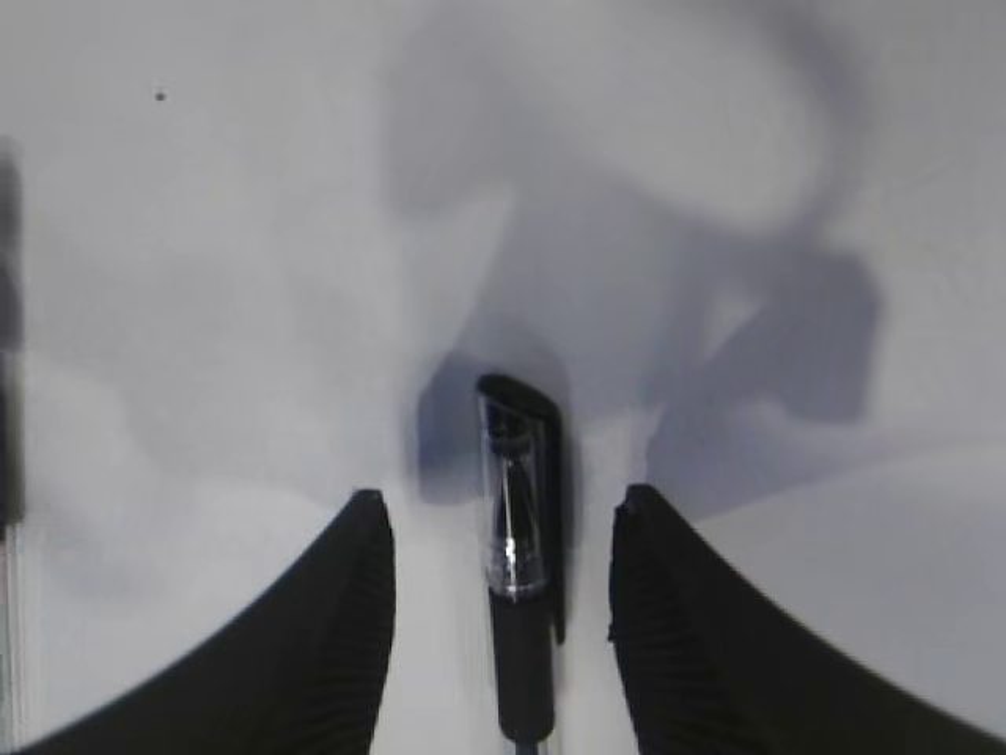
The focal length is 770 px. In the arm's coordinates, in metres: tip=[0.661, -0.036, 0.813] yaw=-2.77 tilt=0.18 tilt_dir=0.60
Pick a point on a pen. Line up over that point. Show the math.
Pen: at (522, 549)
Where the gripper would land: (500, 500)
Gap right in the picture ≈ 0.004 m
Gap up in the picture ≈ -0.009 m
Picture right, in the arm's axes = (cos(yaw), sin(yaw)) = (cos(-2.77), sin(-2.77)) = (-0.932, -0.363)
Picture up, in the arm's axes = (-sin(yaw), cos(yaw)) = (0.363, -0.932)
Move = gap right × picture right + gap up × picture up = 0.004 × (-0.932, -0.363) + (-0.009) × (0.363, -0.932) = (-0.007, 0.007) m
Target = tip + move = (0.661, -0.036) + (-0.007, 0.007) = (0.654, -0.029) m
Distance to move = √((-0.007)² + 0.007²) = 0.010 m
Already lined up (within 0.02 m)? 0.010 < 0.02, so yes
